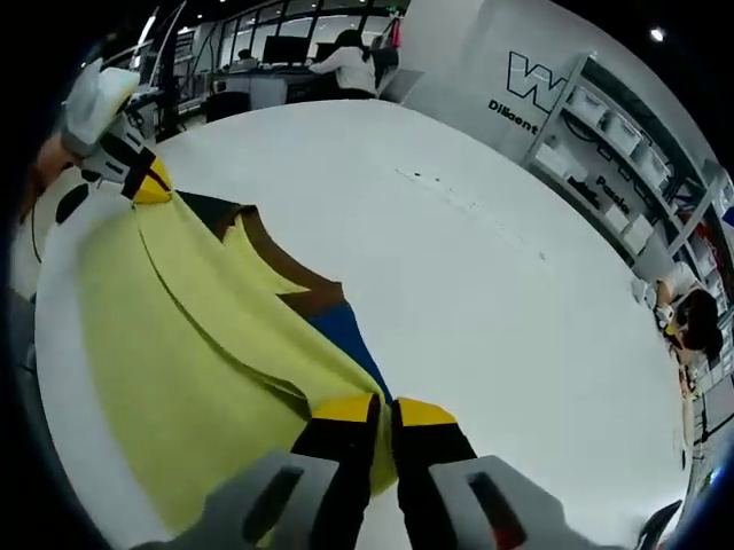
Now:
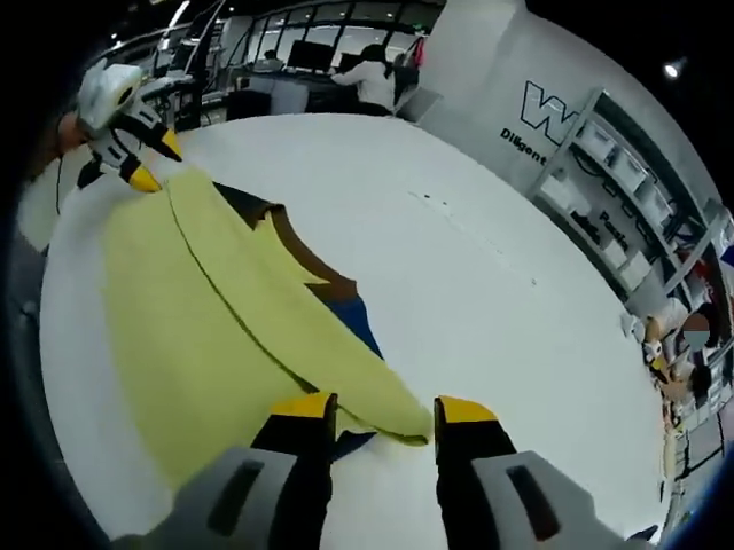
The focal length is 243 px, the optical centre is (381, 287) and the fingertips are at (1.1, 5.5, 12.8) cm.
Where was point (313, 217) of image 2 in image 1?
[293, 213]
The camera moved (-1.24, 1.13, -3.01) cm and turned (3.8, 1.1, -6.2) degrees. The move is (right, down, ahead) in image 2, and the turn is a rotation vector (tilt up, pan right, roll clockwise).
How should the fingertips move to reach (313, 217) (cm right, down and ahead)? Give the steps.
Same point in image 1: (293, 213)
Lens distortion: too large to triangulate
Estimated depth ≈ 25.2 cm
Right of the camera ≈ -7.5 cm
Down from the camera ≈ -7.7 cm
From the fingertips = (right, down, depth) - fingertips = (-7.5, -7.7, 25.2) - (1.1, 5.5, 12.8) = (-8.6, -13.2, 12.4) cm
Between the fingers? no
